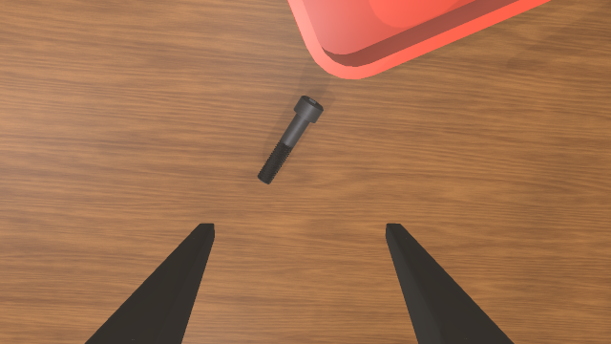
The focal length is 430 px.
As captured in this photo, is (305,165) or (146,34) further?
(305,165)

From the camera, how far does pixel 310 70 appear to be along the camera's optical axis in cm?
25.4

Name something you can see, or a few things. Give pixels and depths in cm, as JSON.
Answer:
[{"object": "bolt", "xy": [290, 137], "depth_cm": 25.6}]

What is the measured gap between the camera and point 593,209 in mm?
303

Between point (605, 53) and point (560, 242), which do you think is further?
point (560, 242)

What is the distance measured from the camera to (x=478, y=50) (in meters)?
0.255

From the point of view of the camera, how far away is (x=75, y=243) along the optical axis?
28.9 centimetres

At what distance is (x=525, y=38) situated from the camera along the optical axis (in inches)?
10.01

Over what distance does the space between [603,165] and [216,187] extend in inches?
10.13

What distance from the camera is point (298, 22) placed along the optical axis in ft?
0.656

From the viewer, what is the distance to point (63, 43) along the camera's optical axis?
0.790 feet

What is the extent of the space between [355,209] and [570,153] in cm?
14.5

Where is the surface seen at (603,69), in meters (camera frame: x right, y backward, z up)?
(0.182, -0.264, 0.062)

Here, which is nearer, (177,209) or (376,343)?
(177,209)

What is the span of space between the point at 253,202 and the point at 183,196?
0.045 meters

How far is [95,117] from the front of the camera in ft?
0.845

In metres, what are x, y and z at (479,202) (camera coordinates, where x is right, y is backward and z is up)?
(0.118, -0.295, -0.020)

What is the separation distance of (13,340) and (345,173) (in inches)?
10.67
